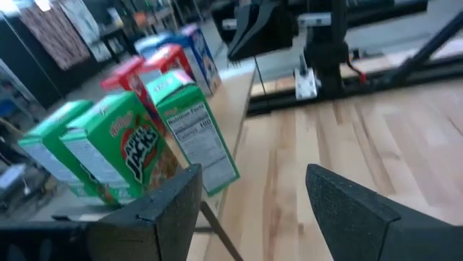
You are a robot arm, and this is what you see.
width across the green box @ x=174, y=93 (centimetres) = 4.1
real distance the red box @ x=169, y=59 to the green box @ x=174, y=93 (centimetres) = 14.2
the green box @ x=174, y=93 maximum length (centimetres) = 13.1
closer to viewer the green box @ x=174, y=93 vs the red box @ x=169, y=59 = green box
